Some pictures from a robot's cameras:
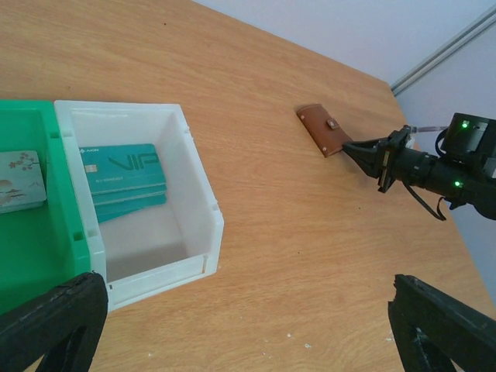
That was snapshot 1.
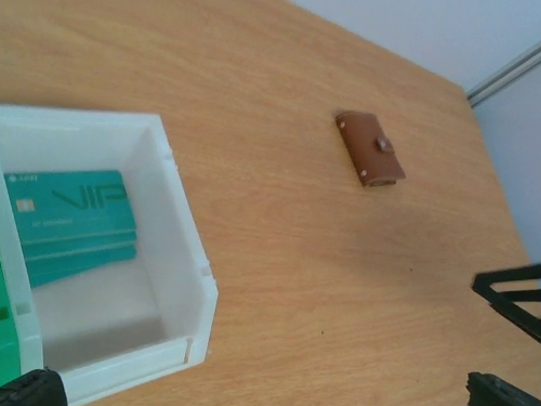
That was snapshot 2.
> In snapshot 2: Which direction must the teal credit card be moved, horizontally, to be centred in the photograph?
right
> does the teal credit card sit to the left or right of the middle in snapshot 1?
left
